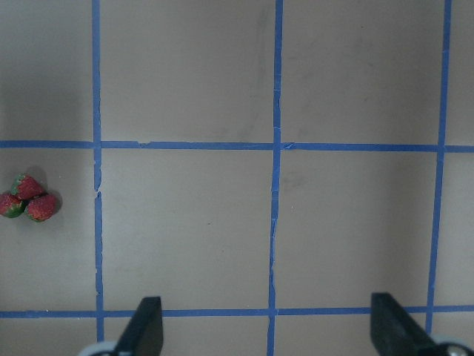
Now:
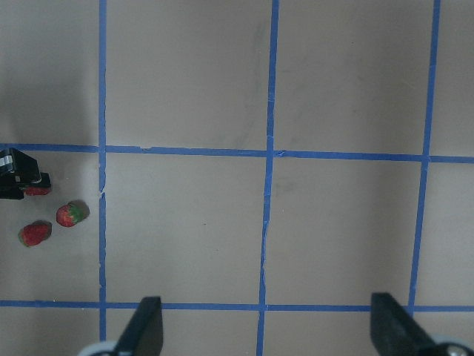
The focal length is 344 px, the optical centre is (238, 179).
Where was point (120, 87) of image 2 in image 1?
[115, 78]
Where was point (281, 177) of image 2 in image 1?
[289, 171]
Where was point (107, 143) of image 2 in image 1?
[103, 138]
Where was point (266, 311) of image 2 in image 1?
[276, 316]
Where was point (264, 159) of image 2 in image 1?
[271, 152]
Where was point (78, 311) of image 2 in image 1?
[73, 321]
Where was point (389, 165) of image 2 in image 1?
[403, 156]
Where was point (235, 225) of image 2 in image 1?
[241, 224]
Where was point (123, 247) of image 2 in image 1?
[121, 250]
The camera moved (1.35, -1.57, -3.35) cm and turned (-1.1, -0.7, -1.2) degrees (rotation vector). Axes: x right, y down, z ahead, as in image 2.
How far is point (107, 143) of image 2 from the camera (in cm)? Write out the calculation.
In image 1: (103, 138)
Lens distortion: small
With the camera's turn undone = (103, 138) rotated by (1.1, 0.7, 1.2) degrees = (108, 129)
Disparity in y = 129 - 143 = -14 px
Pixels from centre = 129 - 179 = -50 px
Depth = (focal length × move down - pixels from centre × move ahead) / disparity = (344 × (-1.57) - (-50) × (-3.35)) / (-14) = (-540.08 - 167.5) / (-14) = -707.58 / (-14) = 50.5 cm
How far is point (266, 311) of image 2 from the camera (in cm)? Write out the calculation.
In image 1: (276, 316)
Lens distortion: small
With the camera's turn undone = (276, 316) rotated by (1.1, 0.7, 1.2) degrees = (277, 309)
Disparity in x = 277 - 266 = 11 px
Pixels from centre = 277 - 238 = 39 px
Depth = (focal length × move right - pixels from centre × move ahead) / disparity = (344 × 1.35 - 39 × (-3.35)) / 11 = (464.4 - (-130.65)) / 11 = 595.05 / 11 = 54.1 cm
